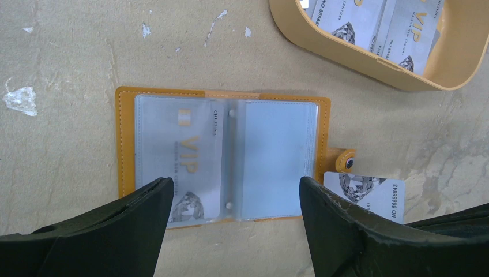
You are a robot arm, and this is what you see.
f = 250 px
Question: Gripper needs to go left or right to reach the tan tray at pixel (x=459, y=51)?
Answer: right

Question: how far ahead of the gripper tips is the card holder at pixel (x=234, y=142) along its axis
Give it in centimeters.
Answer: 4.1

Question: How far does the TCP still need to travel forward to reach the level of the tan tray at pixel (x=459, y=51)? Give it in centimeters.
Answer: 12.8

